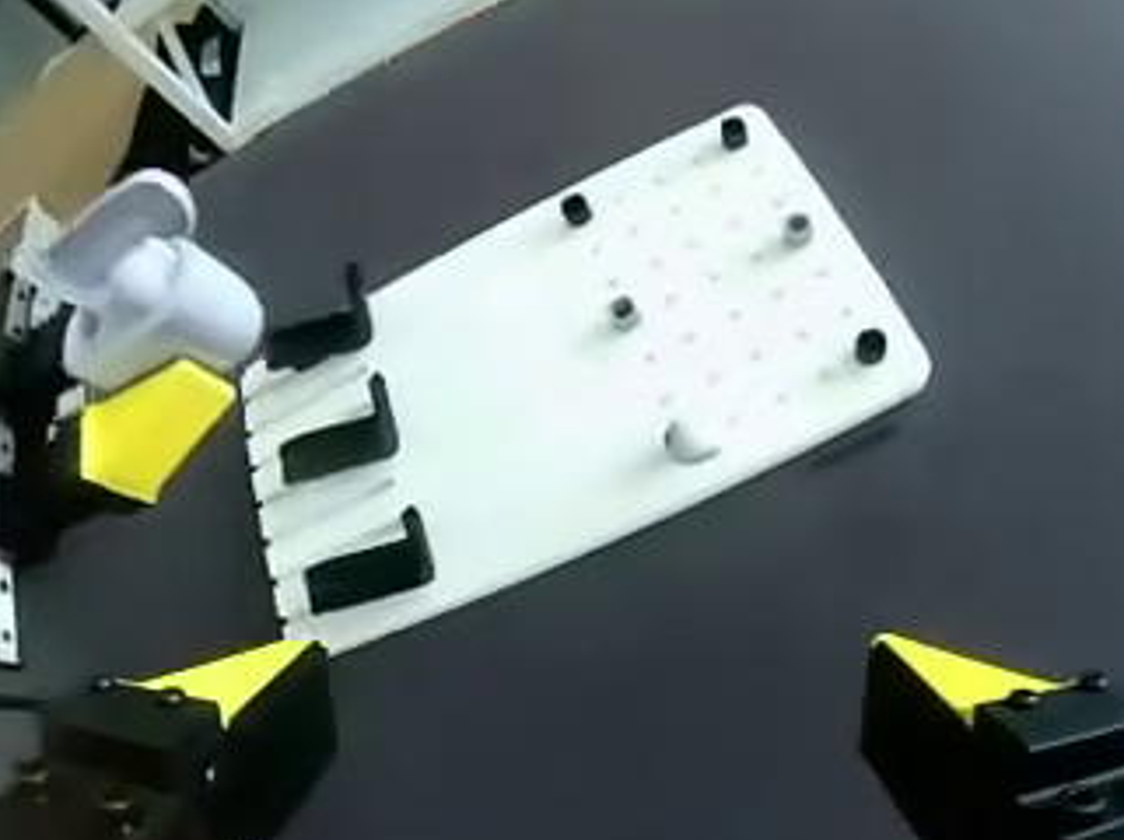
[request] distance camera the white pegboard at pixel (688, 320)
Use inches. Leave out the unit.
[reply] 12.0
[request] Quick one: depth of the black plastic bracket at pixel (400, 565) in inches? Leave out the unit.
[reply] 10.7
